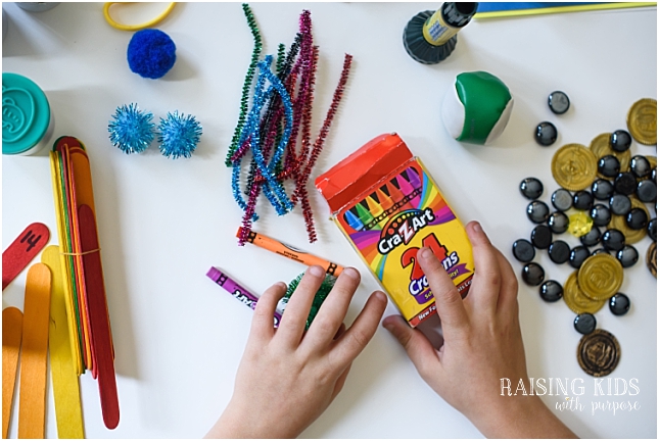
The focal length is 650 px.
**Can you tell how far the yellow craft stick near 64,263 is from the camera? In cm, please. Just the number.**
43.6

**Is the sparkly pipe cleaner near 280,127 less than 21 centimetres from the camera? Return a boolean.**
False

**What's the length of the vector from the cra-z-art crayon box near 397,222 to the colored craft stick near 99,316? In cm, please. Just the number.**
21.3

